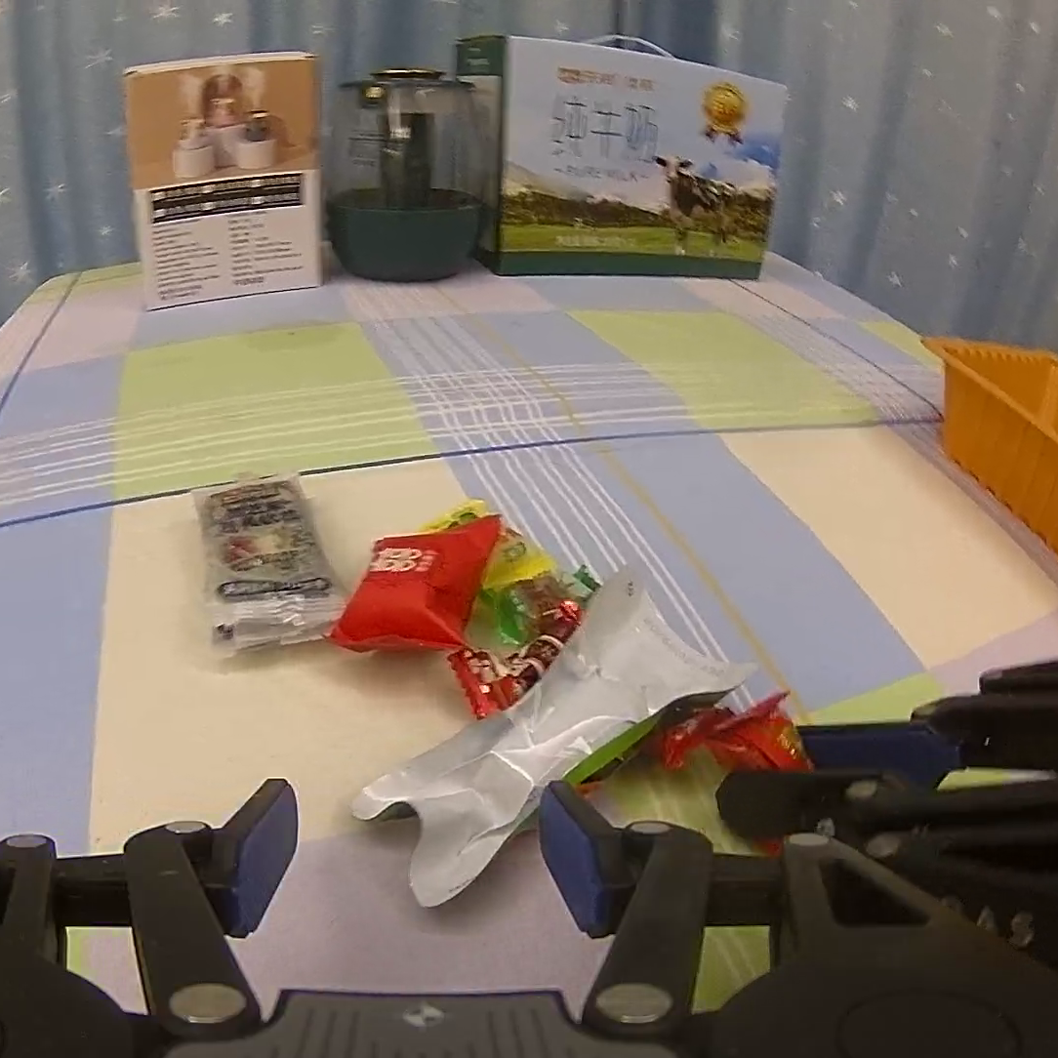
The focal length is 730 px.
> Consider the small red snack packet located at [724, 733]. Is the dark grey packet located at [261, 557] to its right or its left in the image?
Left.
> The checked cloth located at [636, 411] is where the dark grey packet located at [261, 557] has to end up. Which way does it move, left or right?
Right.
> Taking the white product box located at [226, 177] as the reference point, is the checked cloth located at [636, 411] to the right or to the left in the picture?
Right.
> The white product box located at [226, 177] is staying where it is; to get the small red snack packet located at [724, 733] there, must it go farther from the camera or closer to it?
Farther.
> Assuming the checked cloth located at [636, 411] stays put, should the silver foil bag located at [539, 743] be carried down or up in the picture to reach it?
Up.
